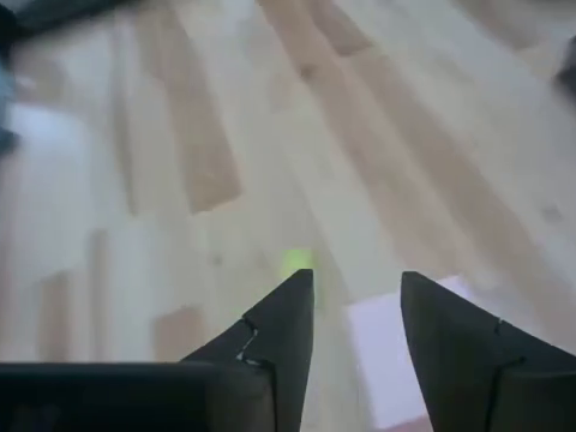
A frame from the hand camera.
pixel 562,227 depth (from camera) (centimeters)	23.7
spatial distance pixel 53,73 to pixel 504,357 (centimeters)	57.5
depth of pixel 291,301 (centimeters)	8.3
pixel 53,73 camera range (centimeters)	49.7
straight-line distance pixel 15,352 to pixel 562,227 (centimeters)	38.8
